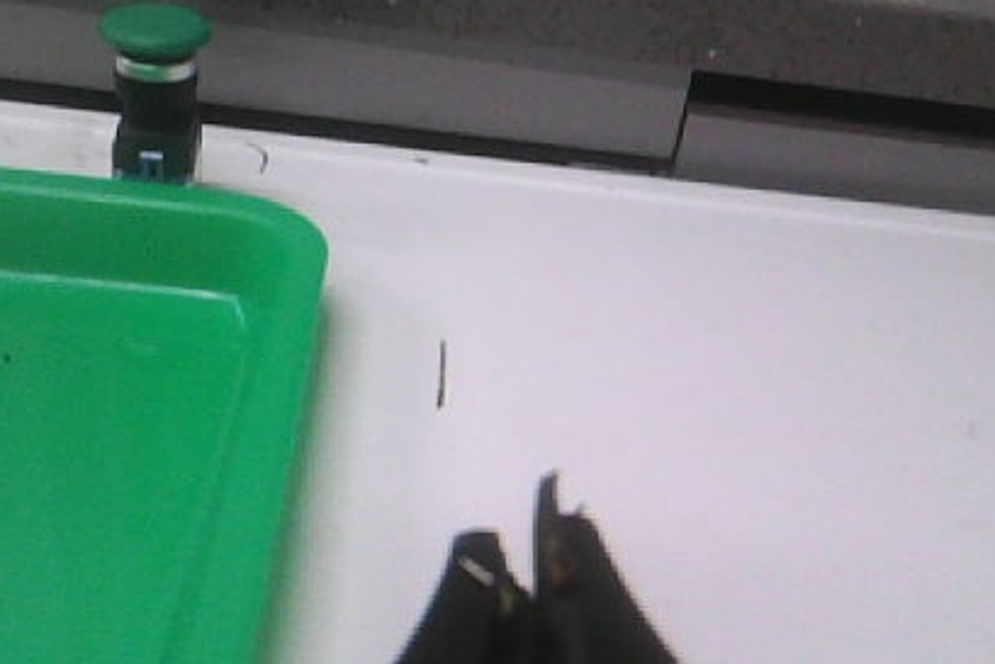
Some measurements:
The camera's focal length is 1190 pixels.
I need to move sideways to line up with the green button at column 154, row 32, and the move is 5.1 in left.
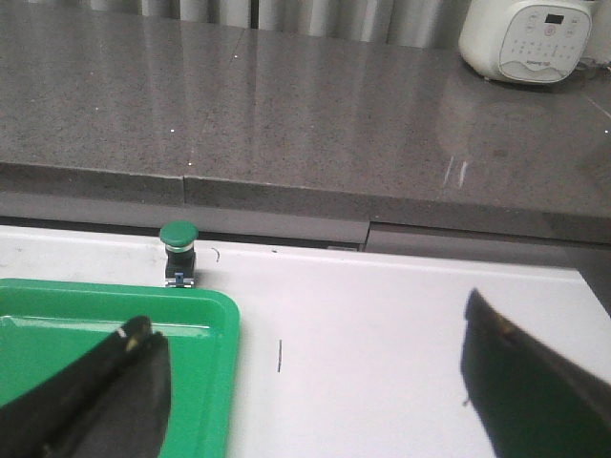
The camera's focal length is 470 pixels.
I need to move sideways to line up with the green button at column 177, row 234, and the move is 5.3 in left.
